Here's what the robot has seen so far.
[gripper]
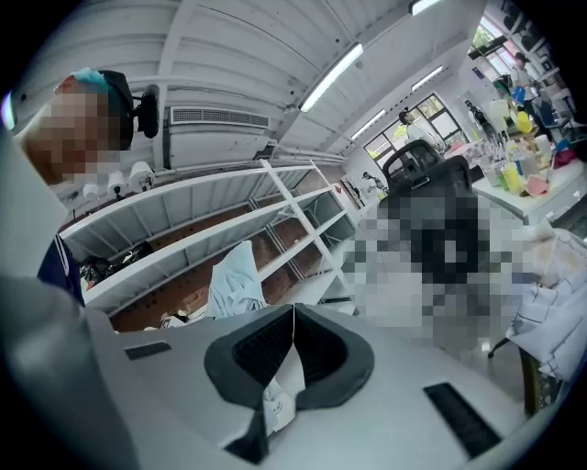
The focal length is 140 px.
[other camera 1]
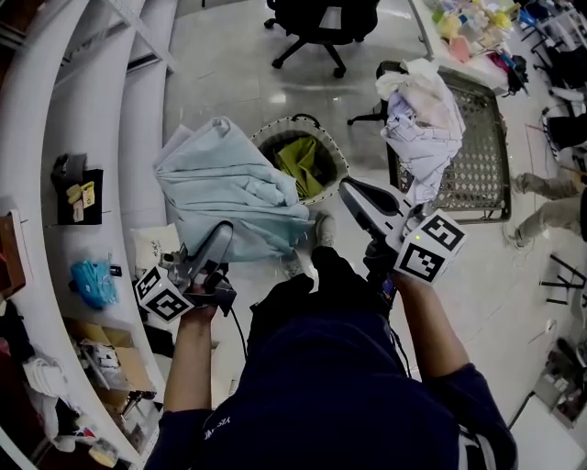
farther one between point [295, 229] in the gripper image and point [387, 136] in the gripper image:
Point [387, 136] in the gripper image.
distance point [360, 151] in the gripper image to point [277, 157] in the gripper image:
3.85 m.
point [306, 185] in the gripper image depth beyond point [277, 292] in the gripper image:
1.15 m.
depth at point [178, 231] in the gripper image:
1.16 m.
